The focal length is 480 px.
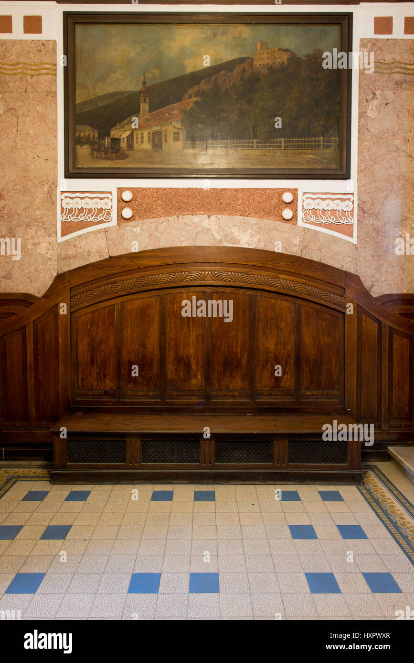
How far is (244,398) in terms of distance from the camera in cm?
435

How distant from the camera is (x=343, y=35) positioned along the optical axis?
166 inches

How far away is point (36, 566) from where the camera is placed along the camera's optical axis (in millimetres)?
2766

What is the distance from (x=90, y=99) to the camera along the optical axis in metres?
4.29

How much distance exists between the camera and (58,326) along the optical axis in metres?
4.32

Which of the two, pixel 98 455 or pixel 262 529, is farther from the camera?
pixel 98 455

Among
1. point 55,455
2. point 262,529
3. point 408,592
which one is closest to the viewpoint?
point 408,592

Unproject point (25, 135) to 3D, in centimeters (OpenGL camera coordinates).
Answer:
(-160, 173, -427)

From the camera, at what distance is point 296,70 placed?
4258 millimetres

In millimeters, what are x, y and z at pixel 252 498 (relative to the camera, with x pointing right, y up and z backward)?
(343, -1248, -3627)

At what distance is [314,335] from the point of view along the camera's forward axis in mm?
4328

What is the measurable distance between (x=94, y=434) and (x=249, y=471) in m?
1.27

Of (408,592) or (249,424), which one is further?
(249,424)

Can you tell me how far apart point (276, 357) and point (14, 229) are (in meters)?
2.60

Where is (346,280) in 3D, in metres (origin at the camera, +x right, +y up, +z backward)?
(1.24, 0.45, -4.29)

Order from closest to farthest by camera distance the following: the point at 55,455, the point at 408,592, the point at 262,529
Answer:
1. the point at 408,592
2. the point at 262,529
3. the point at 55,455

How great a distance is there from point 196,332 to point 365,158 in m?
2.15

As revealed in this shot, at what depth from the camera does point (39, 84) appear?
4242 mm

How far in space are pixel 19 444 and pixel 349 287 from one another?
329 centimetres

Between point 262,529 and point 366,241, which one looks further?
point 366,241

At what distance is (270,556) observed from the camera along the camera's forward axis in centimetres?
285

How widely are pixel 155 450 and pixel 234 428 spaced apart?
0.66 meters

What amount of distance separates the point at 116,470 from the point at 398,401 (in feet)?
8.39
